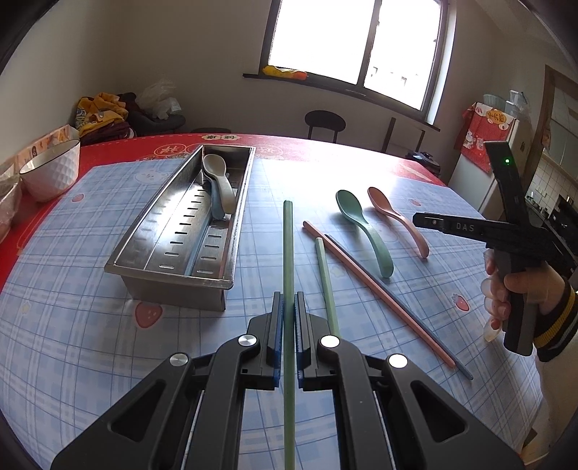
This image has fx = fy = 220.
**Question:** Camera distance of the spot at (247, 107)?
**Answer:** about 1083 millimeters

**Question:** Ranking the spot at (412, 91) and the spot at (263, 235) by distance from the camera, which comes out farther?
**Answer:** the spot at (412, 91)

**Question:** Of the spot at (431, 236) and the spot at (354, 100), which sits deeper in the scene?
**Answer:** the spot at (354, 100)

**Question:** How distant is the spot at (412, 91) from the spot at (263, 235)?
**Answer:** about 1890 millimeters

